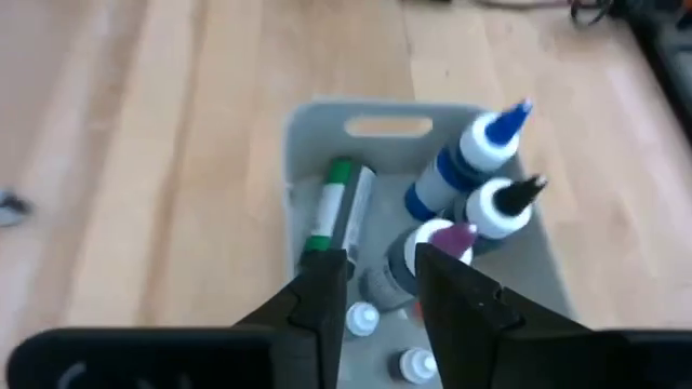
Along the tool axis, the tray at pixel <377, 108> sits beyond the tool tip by 4.3 in.
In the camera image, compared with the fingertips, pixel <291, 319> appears lower.
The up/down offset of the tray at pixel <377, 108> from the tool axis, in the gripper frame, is 1.3 in up.
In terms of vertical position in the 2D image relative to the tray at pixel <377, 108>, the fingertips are further down.
